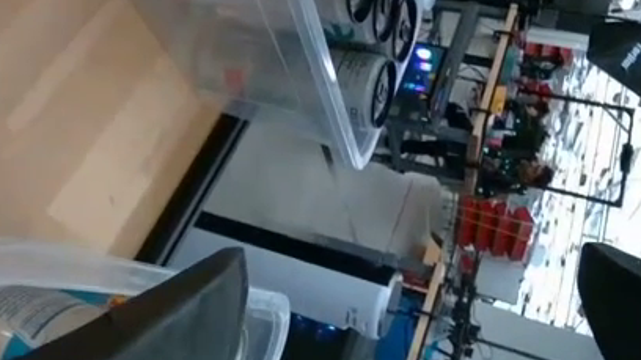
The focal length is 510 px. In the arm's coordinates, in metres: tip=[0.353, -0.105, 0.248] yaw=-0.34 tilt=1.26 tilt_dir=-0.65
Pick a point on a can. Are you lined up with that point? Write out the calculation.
Can: pixel (365, 68)
Where the gripper would land, going straight down: left of the picture
Gap right in the picture ≈ 0.248 m
Gap up in the picture ≈ -0.078 m
Picture right, in the arm's axes = (cos(yaw), sin(yaw)) = (cos(-0.34), sin(-0.34)) = (0.943, -0.333)
Picture up, in the arm's axes = (-sin(yaw), cos(yaw)) = (0.333, 0.943)
Move = gap right * picture right + gap up * picture up = 0.248 * (0.943, -0.333) + (-0.078) * (0.333, 0.943) = (0.208, -0.156) m
Goal = tip + move = (0.353, -0.105) + (0.208, -0.156) = (0.561, -0.261) m
Distance to move = sqrt(0.208^2 + (-0.156)^2) = 0.260 m
Lined up (within 0.02 m)? 0.260 >= 0.02, so no
